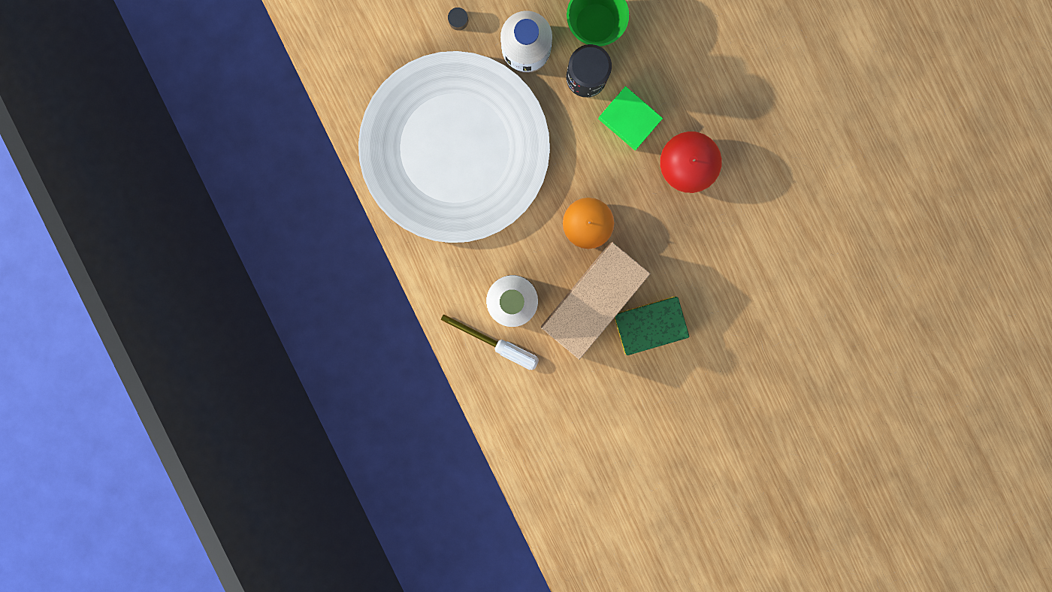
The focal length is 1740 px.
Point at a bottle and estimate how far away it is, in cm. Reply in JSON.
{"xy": [512, 300], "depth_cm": 209.6}
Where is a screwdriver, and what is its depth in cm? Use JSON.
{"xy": [500, 345], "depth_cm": 224.9}
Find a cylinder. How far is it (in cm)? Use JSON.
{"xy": [457, 19], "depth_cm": 223.1}
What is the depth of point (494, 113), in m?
2.259
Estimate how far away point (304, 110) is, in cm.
316.7
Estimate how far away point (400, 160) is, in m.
2.259
